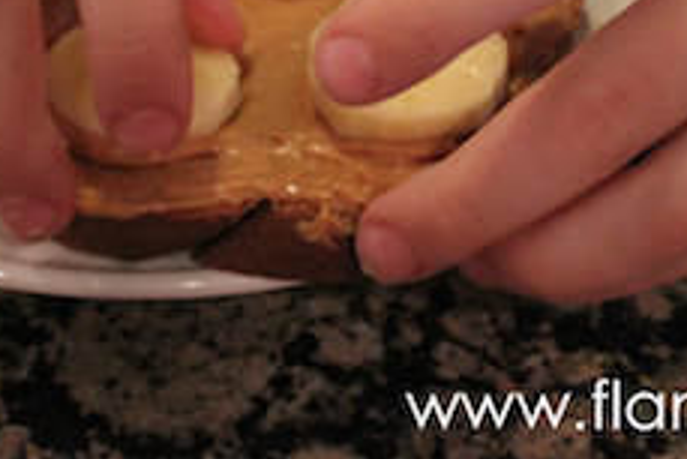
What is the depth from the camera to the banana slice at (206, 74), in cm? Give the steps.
Edge pixels: (46, 71), (240, 100)
True span across the view ~ 3.3 cm
Span in the image = sqrt((240 - 46)**2 + (100 - 71)**2) = 196 px
Focal length ~ 2590 px
Depth = focal length * true span / span in the image = 2590 * 3.3 / 196 = 43.6 cm
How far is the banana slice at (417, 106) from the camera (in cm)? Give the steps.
Edge pixels: (311, 83), (507, 83)
True span across the view ~ 3.3 cm
Span in the image = 507 - 311 = 196 px
Depth = focal length * true span / span in the image = 2590 * 3.3 / 196 = 43.6 cm
